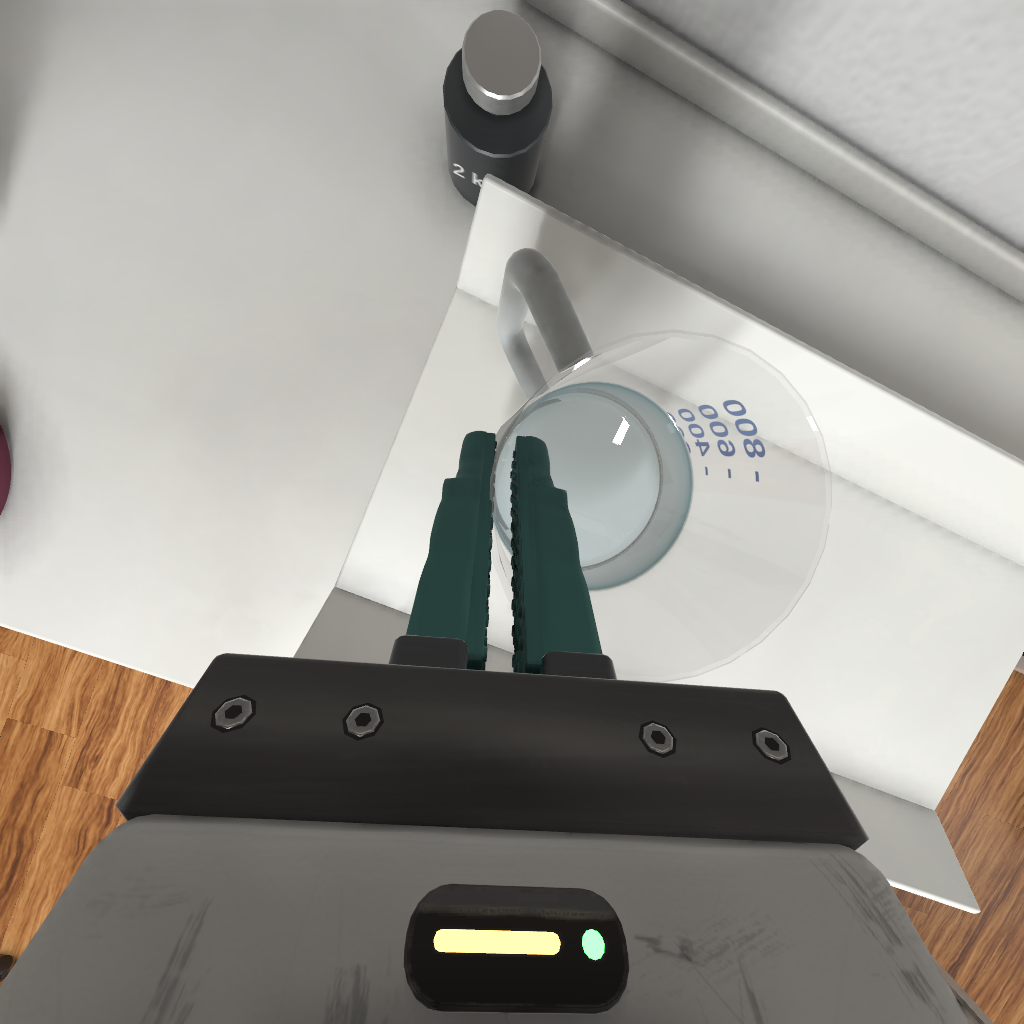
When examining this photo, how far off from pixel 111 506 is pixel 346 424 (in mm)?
190

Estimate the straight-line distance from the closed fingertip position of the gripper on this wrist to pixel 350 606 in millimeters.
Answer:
185

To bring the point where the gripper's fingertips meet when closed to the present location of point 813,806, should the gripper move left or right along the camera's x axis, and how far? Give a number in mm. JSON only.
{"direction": "right", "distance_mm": 38}

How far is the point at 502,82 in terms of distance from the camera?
0.248m

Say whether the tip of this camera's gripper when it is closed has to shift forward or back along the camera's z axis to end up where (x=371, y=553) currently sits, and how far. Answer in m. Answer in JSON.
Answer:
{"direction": "forward", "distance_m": 0.134}

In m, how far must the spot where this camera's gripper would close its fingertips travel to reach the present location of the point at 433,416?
0.141

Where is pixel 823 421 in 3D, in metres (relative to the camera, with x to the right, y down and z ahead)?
(0.203, -0.059, 0.292)

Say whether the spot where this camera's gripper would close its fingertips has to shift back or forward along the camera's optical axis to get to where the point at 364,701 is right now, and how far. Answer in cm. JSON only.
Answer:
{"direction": "back", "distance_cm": 11.0}

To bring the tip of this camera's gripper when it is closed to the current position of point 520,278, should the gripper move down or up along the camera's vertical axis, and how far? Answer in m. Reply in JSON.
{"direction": "up", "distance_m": 0.047}

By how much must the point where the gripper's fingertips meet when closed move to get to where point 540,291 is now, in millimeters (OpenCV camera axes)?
(11, -42, -38)

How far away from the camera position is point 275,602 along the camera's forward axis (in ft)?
1.212

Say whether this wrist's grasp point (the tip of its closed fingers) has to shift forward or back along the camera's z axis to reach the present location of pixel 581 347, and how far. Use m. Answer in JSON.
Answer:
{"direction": "back", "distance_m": 0.035}

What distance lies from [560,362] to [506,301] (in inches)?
1.65

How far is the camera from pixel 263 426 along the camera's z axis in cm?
35.0

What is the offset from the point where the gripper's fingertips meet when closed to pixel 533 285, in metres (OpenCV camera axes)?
(0.009, -0.044, -0.038)

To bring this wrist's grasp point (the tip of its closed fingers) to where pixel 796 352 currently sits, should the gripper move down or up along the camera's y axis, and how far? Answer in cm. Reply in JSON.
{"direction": "up", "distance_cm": 7.1}

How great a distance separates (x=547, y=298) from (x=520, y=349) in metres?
0.078

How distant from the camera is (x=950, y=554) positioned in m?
0.344

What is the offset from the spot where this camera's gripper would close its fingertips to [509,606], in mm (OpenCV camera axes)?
(1, 88, 148)

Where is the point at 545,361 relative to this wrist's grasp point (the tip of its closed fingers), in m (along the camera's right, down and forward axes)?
(0.025, -0.077, 0.128)
